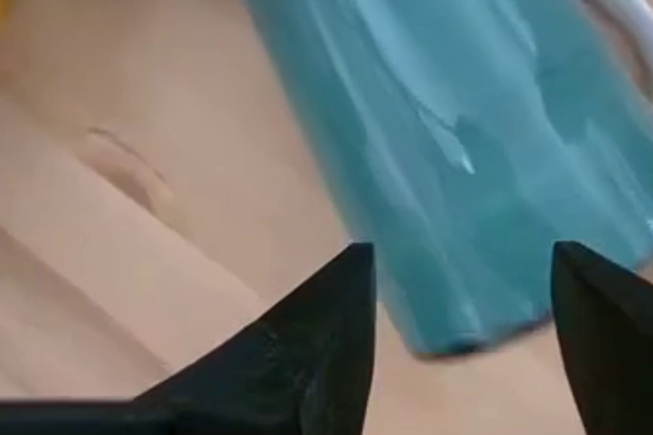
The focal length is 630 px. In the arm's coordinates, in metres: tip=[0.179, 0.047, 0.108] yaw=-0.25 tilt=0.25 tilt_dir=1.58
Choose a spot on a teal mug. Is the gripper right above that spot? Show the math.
Teal mug: pixel (463, 95)
Spot straight below the gripper: (468, 221)
Gap right in the image ≈ -0.001 m
Gap up in the image ≈ 0.029 m
Image right, in the arm's axes = (cos(yaw), sin(yaw)) = (cos(-0.25), sin(-0.25)) = (0.969, -0.247)
Image up, in the arm's axes = (-sin(yaw), cos(yaw)) = (0.247, 0.969)
Move = gap right × image right + gap up × image up = -0.001 × (0.969, -0.247) + 0.029 × (0.247, 0.969) = (0.006, 0.028) m
Goal = tip + move = (0.179, 0.047) + (0.006, 0.028) = (0.185, 0.075) m
Distance to move = √(0.006² + 0.028²) = 0.029 m
Lined up (within 0.02 m)? 0.029 ≥ 0.02, so no
